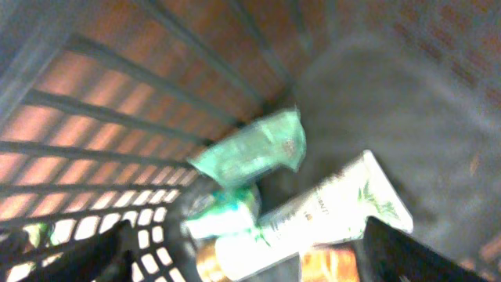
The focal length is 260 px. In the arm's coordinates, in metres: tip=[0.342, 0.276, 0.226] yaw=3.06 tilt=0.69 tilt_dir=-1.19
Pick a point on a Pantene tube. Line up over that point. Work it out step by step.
Pantene tube: pixel (322, 218)
Where the gripper would land: (310, 198)
Gap right in the image ~ 0.013 m
Gap up in the image ~ -0.021 m
Image right, in the arm's axes = (cos(yaw), sin(yaw)) = (cos(3.06), sin(3.06)) = (-0.997, 0.082)
Image up, in the arm's axes = (-sin(yaw), cos(yaw)) = (-0.082, -0.997)
Move = gap right * image right + gap up * image up = 0.013 * (-0.997, 0.082) + (-0.021) * (-0.082, -0.997) = (-0.011, 0.022) m
Goal = tip + move = (0.342, 0.276) + (-0.011, 0.022) = (0.331, 0.298) m
Length of the move = sqrt((-0.011)**2 + 0.022**2) = 0.025 m
Lined up to begin with (within 0.02 m)? 0.025 >= 0.02, so no
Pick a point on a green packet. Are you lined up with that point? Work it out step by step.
Green packet: pixel (267, 146)
Where the gripper would land: (310, 198)
Gap right in the image ~ -0.036 m
Gap up in the image ~ 0.052 m
Image right, in the arm's axes = (cos(yaw), sin(yaw)) = (cos(3.06), sin(3.06)) = (-0.997, 0.082)
Image up, in the arm's axes = (-sin(yaw), cos(yaw)) = (-0.082, -0.997)
Move = gap right * image right + gap up * image up = -0.036 * (-0.997, 0.082) + 0.052 * (-0.082, -0.997) = (0.032, -0.055) m
Goal = tip + move = (0.342, 0.276) + (0.032, -0.055) = (0.374, 0.221) m
Length of the move = sqrt(0.032**2 + (-0.055)**2) = 0.064 m
Lined up (within 0.02 m)? 0.064 >= 0.02, so no
